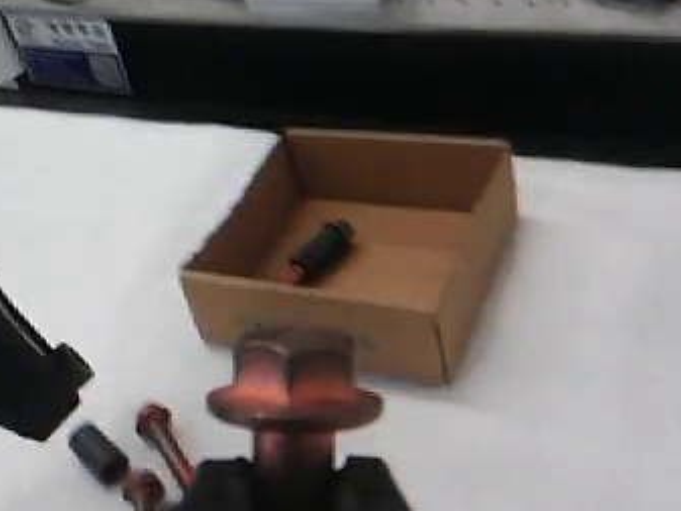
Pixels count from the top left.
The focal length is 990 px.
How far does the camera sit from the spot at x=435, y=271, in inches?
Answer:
Approximately 22.4 in.
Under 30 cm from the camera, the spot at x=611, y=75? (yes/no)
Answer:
no
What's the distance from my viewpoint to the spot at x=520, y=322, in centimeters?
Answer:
Looks like 52.9 cm.
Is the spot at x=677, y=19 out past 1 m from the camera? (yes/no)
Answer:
no
